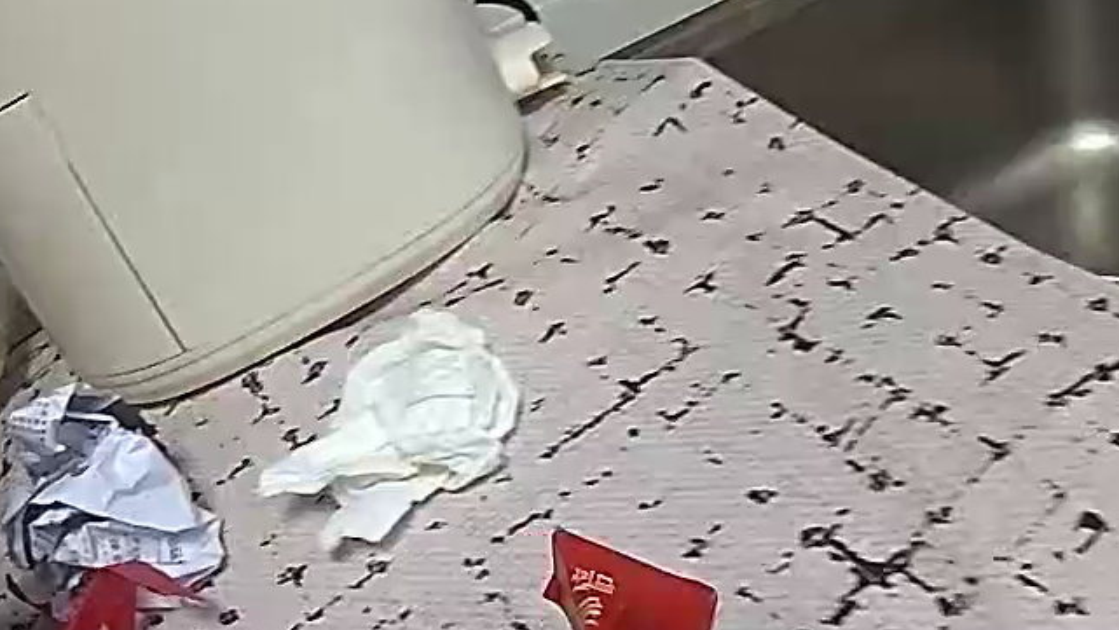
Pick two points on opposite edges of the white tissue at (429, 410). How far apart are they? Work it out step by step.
Actual size ≈ 7.6 cm
Endpoints: (323, 535), (490, 340)
Size in the image = sqrt((490 - 323)^2 + (535 - 340)^2) = 257 px
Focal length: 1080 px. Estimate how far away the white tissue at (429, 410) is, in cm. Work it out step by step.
Distance = focal length * actual size / size in the image = 1080 * 7.6 / 257 = 31.9 cm
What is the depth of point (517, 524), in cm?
28.6
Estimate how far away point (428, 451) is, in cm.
29.3
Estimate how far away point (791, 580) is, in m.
0.246
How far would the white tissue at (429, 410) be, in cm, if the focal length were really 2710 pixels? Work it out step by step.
Distance = focal length * actual size / size in the image = 2710 * 7.6 / 257 = 80.1 cm
